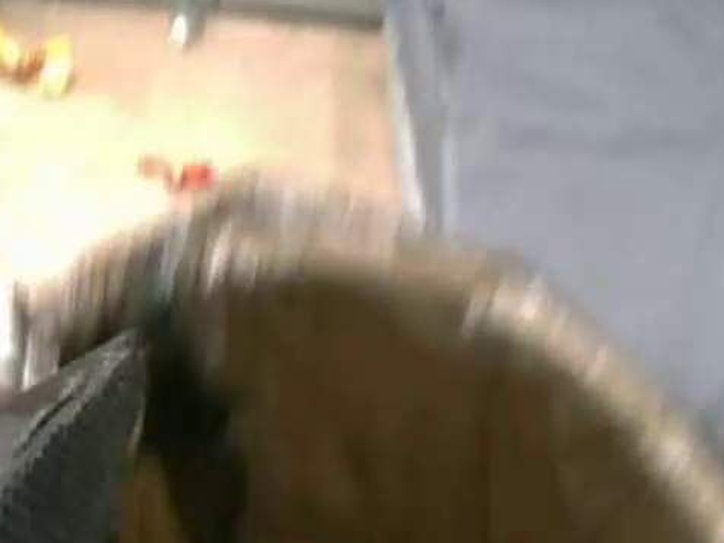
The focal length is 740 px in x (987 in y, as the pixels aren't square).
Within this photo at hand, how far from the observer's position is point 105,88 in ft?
4.518

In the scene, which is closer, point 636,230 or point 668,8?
point 636,230

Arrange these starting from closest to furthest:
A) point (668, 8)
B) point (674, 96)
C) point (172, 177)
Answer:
point (674, 96), point (668, 8), point (172, 177)

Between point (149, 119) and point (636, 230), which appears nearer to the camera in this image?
point (636, 230)

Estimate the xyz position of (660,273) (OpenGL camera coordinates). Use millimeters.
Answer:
(203, -1, -494)

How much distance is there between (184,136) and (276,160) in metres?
0.163

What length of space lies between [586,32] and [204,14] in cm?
106.0

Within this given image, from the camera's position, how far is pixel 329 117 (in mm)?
1363

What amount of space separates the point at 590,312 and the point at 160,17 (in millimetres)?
1376

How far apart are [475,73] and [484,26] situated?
0.359 ft

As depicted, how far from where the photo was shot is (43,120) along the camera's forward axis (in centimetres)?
127.7

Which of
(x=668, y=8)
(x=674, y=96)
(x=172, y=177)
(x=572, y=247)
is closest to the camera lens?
(x=572, y=247)

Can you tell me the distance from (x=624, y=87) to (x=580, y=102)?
6.6 cm

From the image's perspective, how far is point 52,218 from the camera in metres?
1.085

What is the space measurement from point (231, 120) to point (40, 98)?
1.092 feet

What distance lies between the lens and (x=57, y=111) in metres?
1.306

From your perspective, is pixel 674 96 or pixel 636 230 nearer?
pixel 636 230

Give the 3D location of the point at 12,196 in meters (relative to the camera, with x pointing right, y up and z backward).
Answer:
(-0.506, 0.079, -1.114)

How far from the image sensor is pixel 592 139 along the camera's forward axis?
0.626 meters

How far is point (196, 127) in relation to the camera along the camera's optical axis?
1301mm

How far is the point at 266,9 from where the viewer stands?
1.715 m

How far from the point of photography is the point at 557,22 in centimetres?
82.0

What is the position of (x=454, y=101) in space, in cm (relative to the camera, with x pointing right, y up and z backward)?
(8.2, 11.1, -66.0)
